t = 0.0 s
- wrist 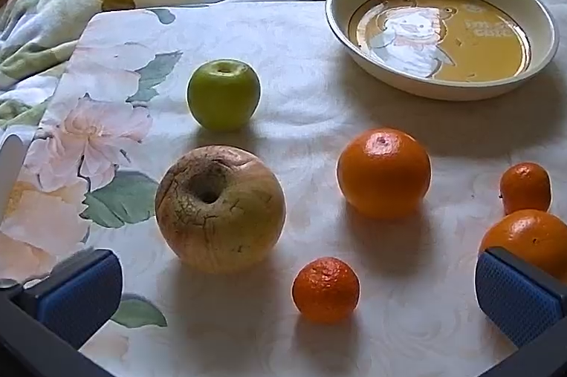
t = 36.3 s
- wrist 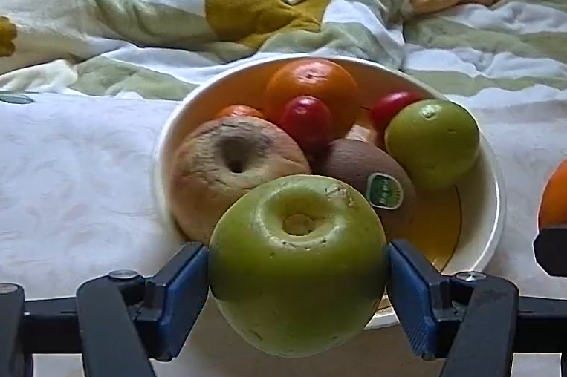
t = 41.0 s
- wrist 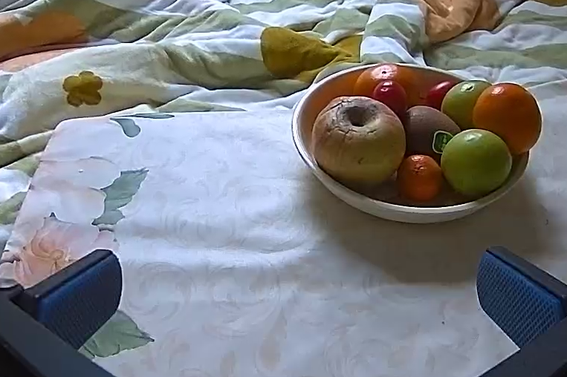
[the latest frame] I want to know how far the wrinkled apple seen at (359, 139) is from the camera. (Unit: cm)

Somewhere near 39.6cm.

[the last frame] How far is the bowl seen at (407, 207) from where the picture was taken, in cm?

38.1cm.

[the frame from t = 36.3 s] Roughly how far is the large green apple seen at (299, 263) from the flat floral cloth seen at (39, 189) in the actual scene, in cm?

24.4cm or so.

